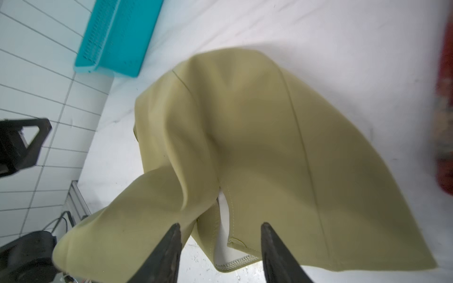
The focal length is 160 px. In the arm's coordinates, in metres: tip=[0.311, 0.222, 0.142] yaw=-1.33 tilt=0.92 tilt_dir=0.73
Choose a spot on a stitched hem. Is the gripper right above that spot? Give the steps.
Stitched hem: pixel (235, 264)
Where the gripper would land: (272, 215)
Offset right in the image ≈ -0.056 m
Offset up in the image ≈ -0.061 m
Image right, in the arm's axes = (cos(yaw), sin(yaw)) = (cos(-1.33), sin(-1.33)) = (0.238, -0.971)
Image up, in the arm's axes = (-sin(yaw), cos(yaw)) = (0.971, 0.238)
Move = offset right · image right + offset up · image up = -0.056 · (0.238, -0.971) + (-0.061) · (0.971, 0.238) = (-0.073, 0.040) m
New position = tip + move = (0.311, 0.222) + (-0.073, 0.040) = (0.238, 0.262) m
Distance to move = √((-0.073)² + 0.040²) = 0.083 m
Lined up (within 0.02 m)? 0.083 ≥ 0.02, so no
